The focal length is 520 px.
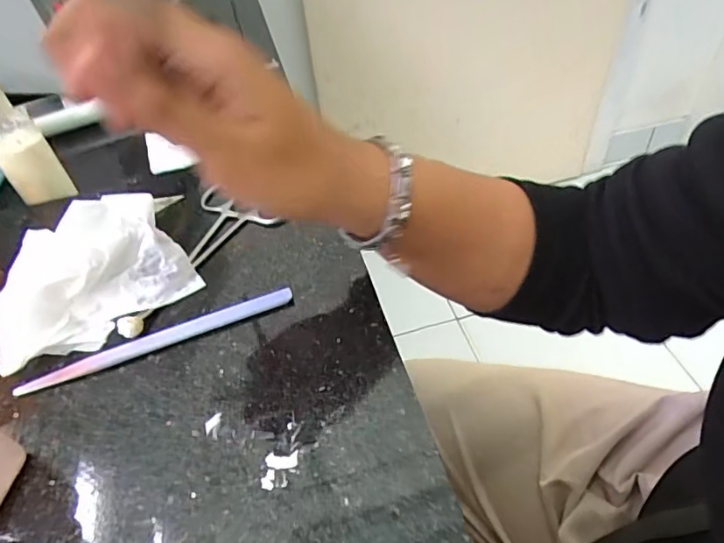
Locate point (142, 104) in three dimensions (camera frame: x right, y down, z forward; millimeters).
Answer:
(-76, -58, 182)

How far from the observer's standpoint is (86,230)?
0.275m

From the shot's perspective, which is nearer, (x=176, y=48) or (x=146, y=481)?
(x=176, y=48)

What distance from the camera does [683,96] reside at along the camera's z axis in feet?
4.764

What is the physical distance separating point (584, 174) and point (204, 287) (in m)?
1.515

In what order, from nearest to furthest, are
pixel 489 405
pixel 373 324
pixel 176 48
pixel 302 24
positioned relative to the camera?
pixel 176 48, pixel 373 324, pixel 489 405, pixel 302 24

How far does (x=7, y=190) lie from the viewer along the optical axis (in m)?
0.367

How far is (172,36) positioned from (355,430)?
0.568 feet

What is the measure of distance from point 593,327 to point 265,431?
0.761 feet

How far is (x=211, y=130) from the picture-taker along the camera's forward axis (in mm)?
191

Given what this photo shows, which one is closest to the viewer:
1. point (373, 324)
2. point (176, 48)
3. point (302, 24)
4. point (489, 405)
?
point (176, 48)

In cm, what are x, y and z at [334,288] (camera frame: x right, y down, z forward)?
(-1.5, 1.0, 29.1)

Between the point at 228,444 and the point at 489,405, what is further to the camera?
the point at 489,405

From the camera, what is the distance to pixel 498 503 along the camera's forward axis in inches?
18.65

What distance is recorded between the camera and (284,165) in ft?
0.661

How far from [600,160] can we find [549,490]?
136.5 centimetres

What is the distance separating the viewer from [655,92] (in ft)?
4.621

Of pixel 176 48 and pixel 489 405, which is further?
pixel 489 405

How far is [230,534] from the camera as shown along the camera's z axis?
20.7 cm

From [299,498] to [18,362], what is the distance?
15.6 centimetres

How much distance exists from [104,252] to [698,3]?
4.915ft

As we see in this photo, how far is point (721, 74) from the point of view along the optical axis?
4.662 ft

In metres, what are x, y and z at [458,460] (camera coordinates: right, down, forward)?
(0.095, 0.186, 0.504)
